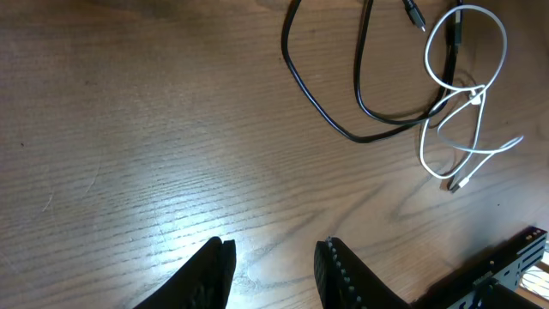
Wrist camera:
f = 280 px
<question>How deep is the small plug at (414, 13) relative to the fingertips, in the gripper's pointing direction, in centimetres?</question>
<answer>Roughly 22.6 centimetres ahead of the tips.</answer>
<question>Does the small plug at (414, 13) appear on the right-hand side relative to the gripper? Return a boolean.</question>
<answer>true</answer>
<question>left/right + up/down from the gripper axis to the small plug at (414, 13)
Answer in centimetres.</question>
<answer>Go 13.2 centimetres right and 7.8 centimetres up.</answer>
